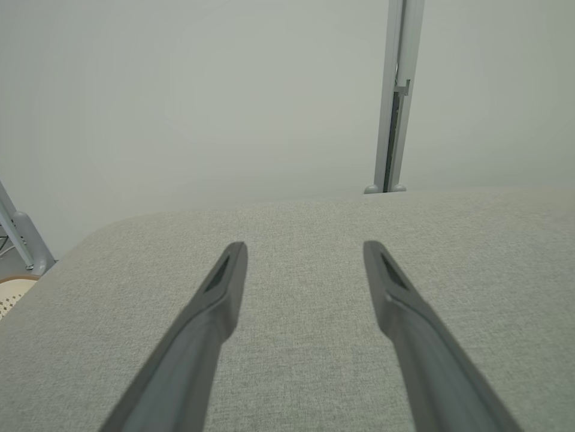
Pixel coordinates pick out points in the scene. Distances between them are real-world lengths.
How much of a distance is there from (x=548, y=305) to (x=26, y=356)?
0.461m

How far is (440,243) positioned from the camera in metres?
0.323

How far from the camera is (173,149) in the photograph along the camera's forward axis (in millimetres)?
766

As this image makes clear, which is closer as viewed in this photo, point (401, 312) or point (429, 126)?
point (401, 312)

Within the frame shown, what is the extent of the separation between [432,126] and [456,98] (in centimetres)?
8.4

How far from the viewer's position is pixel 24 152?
763 millimetres

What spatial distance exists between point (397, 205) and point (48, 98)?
80.6 centimetres

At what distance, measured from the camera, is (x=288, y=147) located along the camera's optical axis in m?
0.766

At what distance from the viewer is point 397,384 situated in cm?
19.1

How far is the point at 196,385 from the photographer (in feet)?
0.212

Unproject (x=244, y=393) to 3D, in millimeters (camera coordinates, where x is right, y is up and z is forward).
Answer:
(-30, -124, 201)

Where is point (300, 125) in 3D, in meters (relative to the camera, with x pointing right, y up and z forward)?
(0.035, 0.227, 0.740)

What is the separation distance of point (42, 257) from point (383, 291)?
113.6 centimetres

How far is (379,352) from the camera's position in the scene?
0.214 metres

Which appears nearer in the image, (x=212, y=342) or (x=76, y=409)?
(x=212, y=342)

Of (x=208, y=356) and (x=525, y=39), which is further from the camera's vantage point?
(x=525, y=39)

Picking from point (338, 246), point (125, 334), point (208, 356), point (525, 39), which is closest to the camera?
point (208, 356)

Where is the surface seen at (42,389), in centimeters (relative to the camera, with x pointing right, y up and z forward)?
(-18.7, -13.2, 22.2)

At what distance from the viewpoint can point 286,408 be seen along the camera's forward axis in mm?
188

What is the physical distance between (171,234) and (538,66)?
88.3 cm

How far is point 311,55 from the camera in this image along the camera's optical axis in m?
0.667

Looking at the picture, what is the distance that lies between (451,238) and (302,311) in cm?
20.4

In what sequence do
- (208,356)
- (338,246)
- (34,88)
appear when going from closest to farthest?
(208,356) < (338,246) < (34,88)
